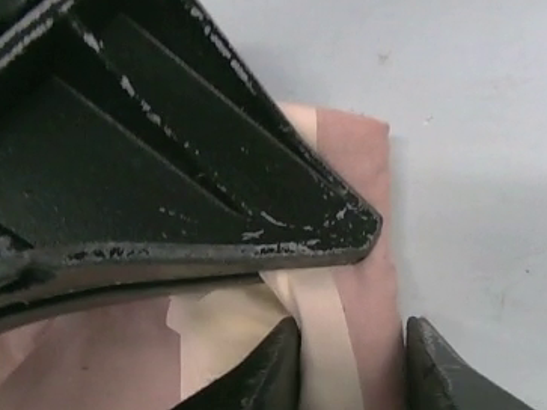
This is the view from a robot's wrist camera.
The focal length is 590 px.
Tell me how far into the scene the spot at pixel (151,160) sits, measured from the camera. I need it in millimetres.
122 mm
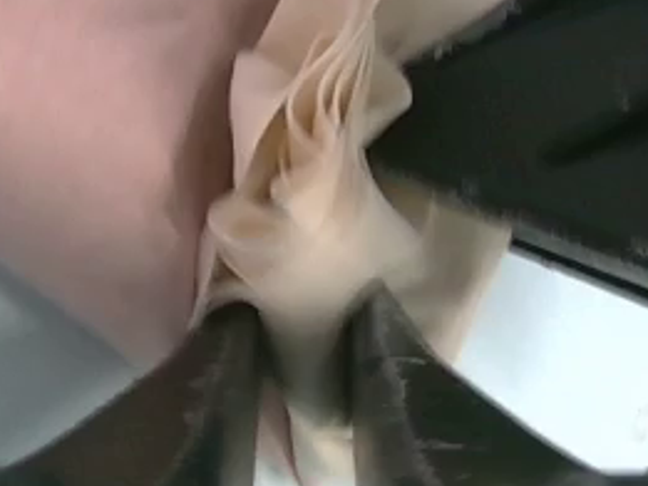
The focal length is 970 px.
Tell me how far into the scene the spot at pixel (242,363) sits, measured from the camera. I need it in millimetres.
113 mm
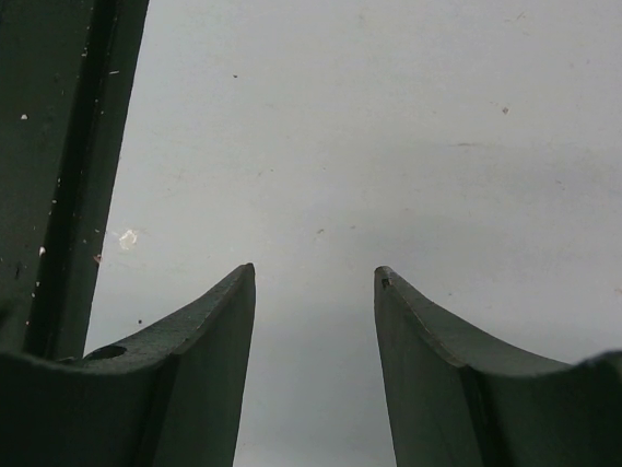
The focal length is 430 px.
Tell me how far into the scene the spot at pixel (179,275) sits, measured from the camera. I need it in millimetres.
264 mm
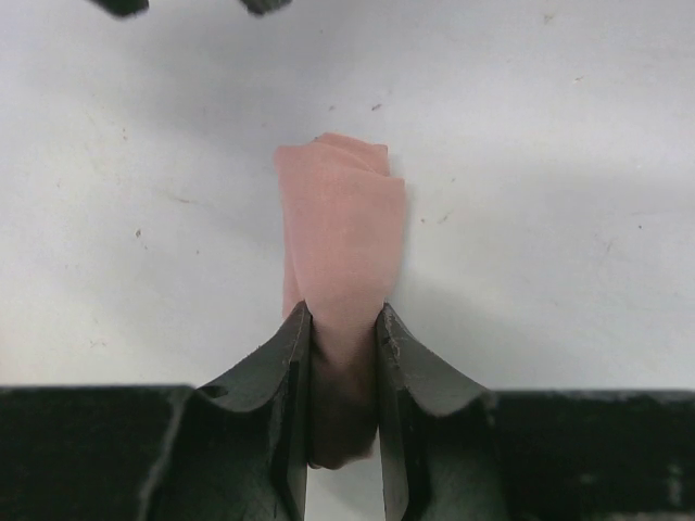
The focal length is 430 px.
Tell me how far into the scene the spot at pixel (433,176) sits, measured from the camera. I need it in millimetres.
154 mm
